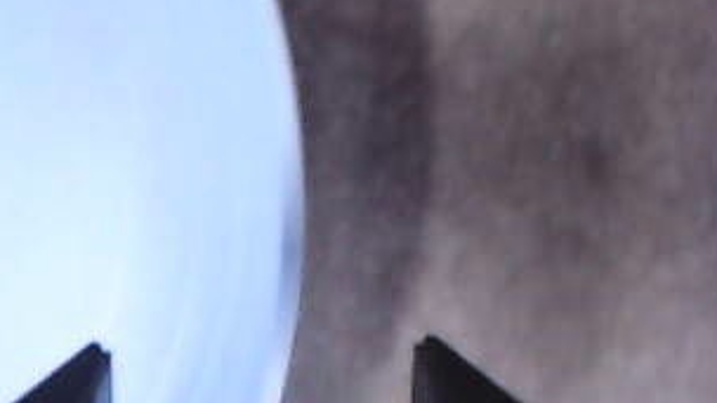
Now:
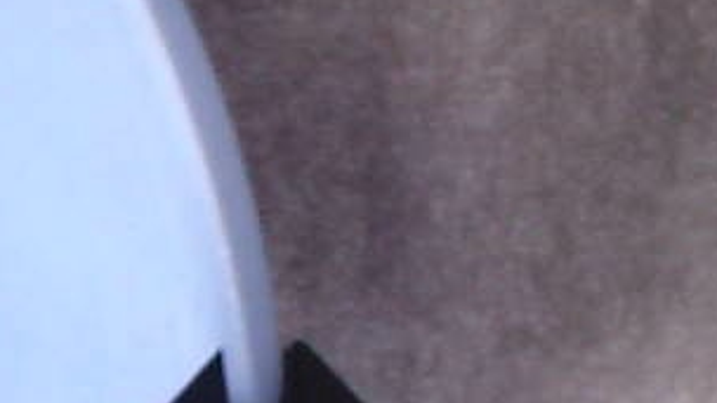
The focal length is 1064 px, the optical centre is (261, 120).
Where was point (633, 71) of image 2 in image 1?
out of view
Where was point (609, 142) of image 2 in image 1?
out of view
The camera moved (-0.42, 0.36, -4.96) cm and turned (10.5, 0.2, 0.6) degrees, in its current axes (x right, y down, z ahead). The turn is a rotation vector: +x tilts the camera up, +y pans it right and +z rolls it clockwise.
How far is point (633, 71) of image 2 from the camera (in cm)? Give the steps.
Same point in image 1: out of view, so can't triangulate
Depth ≈ 19.1 cm
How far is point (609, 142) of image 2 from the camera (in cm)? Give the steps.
Same point in image 1: out of view, so can't triangulate
Depth ≈ 19.1 cm
